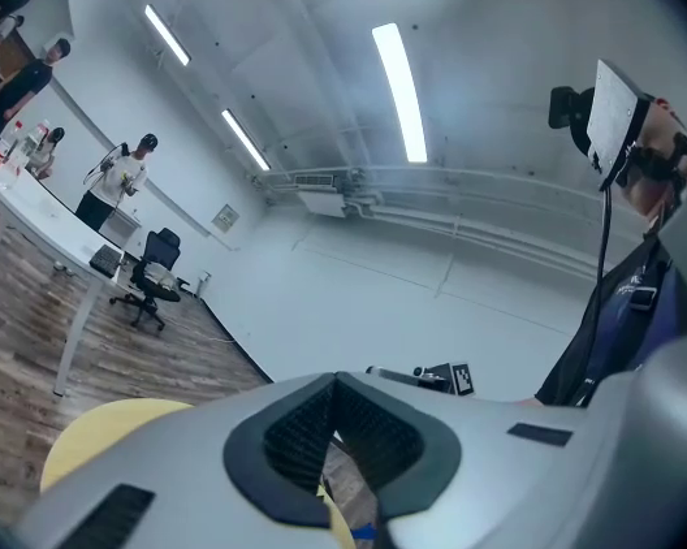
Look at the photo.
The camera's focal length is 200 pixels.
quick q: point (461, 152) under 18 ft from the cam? Yes.
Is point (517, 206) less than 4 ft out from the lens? No.
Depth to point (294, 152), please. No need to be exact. 12 ft.
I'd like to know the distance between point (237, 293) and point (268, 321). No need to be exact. 4 ft.
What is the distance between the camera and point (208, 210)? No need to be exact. 14 ft.
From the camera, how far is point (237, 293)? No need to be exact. 13 ft.
